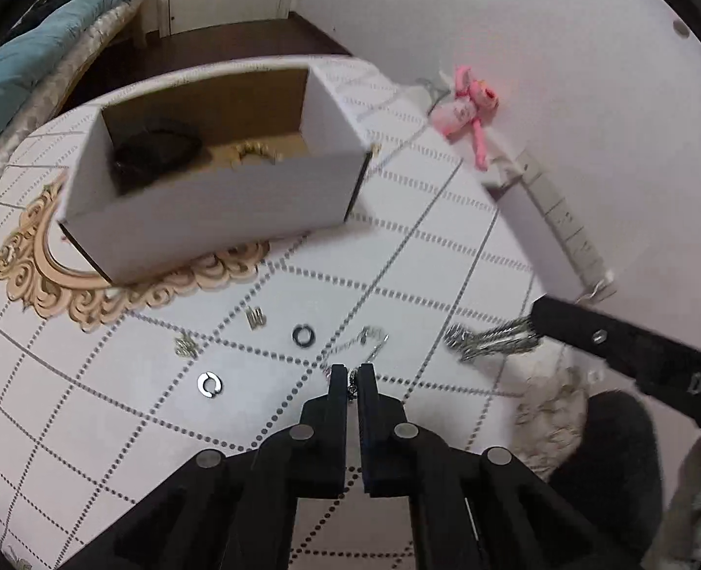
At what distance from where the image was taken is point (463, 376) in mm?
188

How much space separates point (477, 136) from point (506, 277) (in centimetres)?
64.6

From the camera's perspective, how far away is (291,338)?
0.573 ft

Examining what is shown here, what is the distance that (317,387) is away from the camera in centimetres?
16.6

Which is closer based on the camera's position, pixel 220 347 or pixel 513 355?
pixel 220 347

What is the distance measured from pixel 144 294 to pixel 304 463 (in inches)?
6.27

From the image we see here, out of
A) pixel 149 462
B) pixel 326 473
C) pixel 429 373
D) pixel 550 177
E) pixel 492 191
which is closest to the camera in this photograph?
pixel 326 473

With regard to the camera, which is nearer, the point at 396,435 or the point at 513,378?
the point at 396,435

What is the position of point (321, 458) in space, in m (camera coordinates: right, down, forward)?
(-0.008, 0.046, 0.069)

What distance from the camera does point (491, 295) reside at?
0.22 meters

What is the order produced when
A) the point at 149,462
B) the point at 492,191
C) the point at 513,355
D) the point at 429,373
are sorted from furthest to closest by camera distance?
the point at 492,191, the point at 513,355, the point at 429,373, the point at 149,462

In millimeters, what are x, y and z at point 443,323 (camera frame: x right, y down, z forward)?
(65, 27, 202)

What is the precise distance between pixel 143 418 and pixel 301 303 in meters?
0.12

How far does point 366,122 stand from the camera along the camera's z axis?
28.6 centimetres

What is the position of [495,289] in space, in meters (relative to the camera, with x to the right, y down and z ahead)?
(0.119, 0.003, 0.227)

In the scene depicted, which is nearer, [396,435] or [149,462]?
[396,435]

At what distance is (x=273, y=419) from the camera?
152mm

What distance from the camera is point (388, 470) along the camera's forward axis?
64 mm

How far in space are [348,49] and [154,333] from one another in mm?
1603

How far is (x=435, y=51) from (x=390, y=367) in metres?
1.05

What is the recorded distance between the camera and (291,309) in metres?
0.18

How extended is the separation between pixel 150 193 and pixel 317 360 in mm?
131

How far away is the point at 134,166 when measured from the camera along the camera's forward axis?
0.17m
